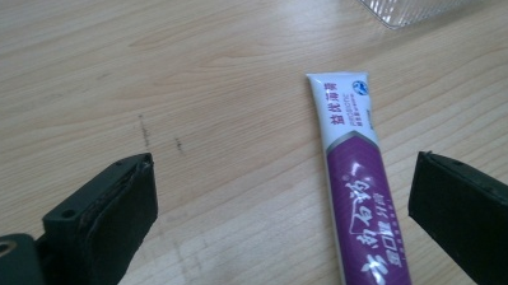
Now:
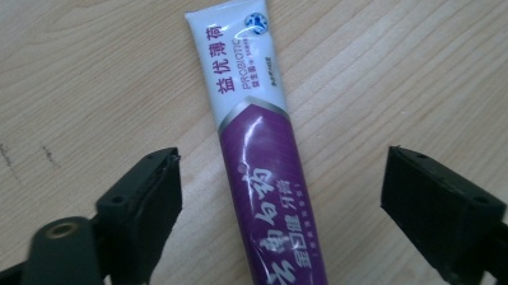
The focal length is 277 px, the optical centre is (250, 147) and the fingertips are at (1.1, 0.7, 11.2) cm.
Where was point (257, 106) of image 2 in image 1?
[359, 138]
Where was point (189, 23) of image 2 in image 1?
[309, 79]
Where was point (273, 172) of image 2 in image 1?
[370, 186]
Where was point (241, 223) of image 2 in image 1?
[338, 222]
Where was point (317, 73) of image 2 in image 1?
[401, 131]
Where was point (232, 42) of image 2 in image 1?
[343, 95]
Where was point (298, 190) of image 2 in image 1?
[389, 204]
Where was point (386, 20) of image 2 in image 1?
[456, 107]
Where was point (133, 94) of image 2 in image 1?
[254, 117]
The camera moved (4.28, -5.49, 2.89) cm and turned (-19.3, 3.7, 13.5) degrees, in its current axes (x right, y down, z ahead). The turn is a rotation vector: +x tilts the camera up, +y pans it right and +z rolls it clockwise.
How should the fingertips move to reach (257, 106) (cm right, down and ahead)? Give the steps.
Same point in image 1: (359, 138)
Lens distortion: small
With the camera's turn undone = (359, 138) rotated by (19.3, -3.7, -13.5) degrees = (330, 16)
Disparity in y = 16 - 106 = -90 px
Pixels from centre = 16 - 147 = -131 px
Depth = (focal length · move down - pixels from centre · move ahead) / disparity = (277 · (-5.49) - (-131) · 2.89) / (-90) = (-1520.73 - (-378.59)) / (-90) = -1142.14 / (-90) = 12.7 cm
Right of the camera = (x - centre x) · depth / focal length = (257 - 250) · 12.7 / 277 = 0.3 cm
Down from the camera = (y - centre y) · depth / focal length = (106 - 147) · 12.7 / 277 = -1.9 cm
Offset = (right, down, depth) - fingertips = (0.3, -1.9, 12.7) - (1.1, 0.7, 11.2) = (-0.8, -2.6, 1.5) cm
Between the fingers? no
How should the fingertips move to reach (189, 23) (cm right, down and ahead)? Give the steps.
Same point in image 1: (309, 79)
Lens distortion: small
With the camera's turn undone = (309, 79) rotated by (19.3, -3.7, -13.5) degrees = (266, -44)
Disparity in x = 266 - 189 = 77 px
Pixels from centre = 266 - 250 = 16 px
Depth = (focal length · move right - pixels from centre · move ahead) / disparity = (277 · 4.28 - 16 · 2.89) / 77 = (1185.56 - 46.24) / 77 = 1139.32 / 77 = 14.8 cm
Right of the camera = (x - centre x) · depth / focal length = (189 - 250) · 14.8 / 277 = -3.3 cm
Down from the camera = (y - centre y) · depth / focal length = (23 - 147) · 14.8 / 277 = -6.6 cm
Offset = (right, down, depth) - fingertips = (-3.3, -6.6, 14.8) - (1.1, 0.7, 11.2) = (-4.4, -7.3, 3.6) cm
Between the fingers? no
